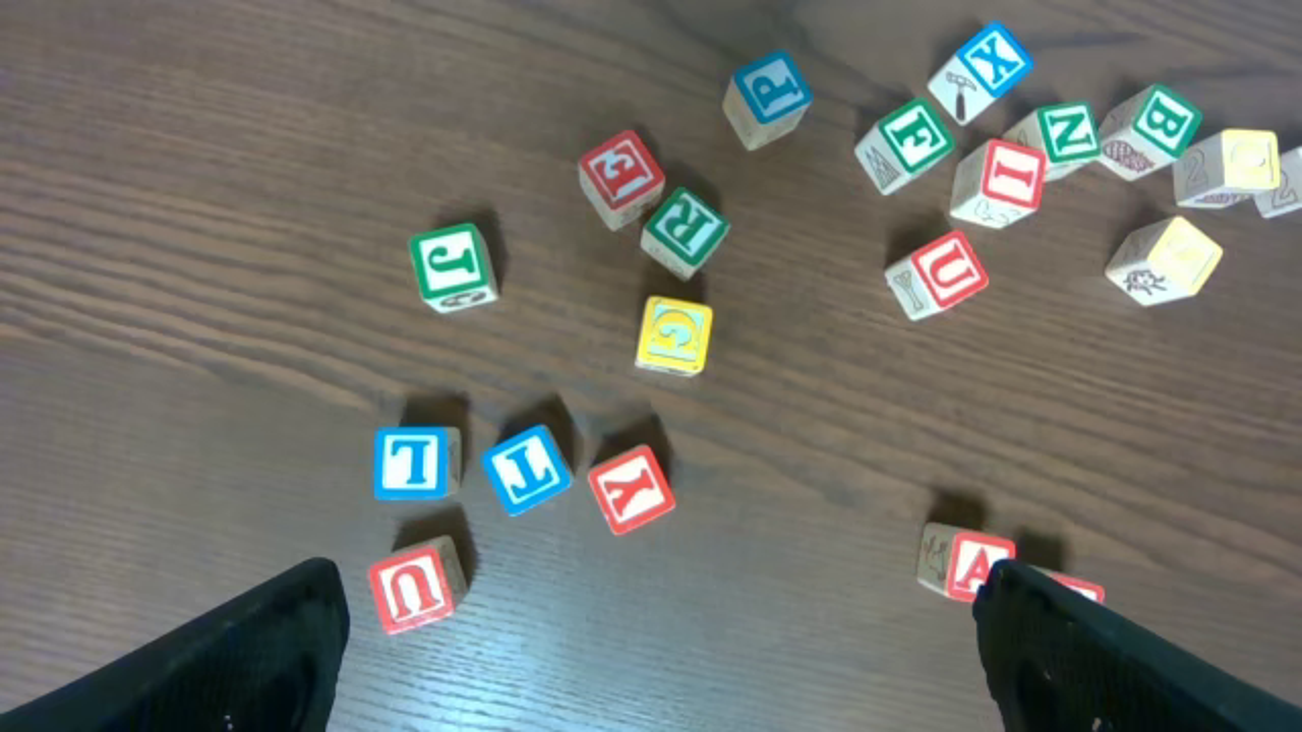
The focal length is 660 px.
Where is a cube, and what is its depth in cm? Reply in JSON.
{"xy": [991, 64], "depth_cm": 31.9}
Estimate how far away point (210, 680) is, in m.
0.070
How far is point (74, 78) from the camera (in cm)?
31.5
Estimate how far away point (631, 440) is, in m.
0.318
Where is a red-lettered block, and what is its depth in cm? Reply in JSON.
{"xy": [631, 486], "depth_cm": 28.6}
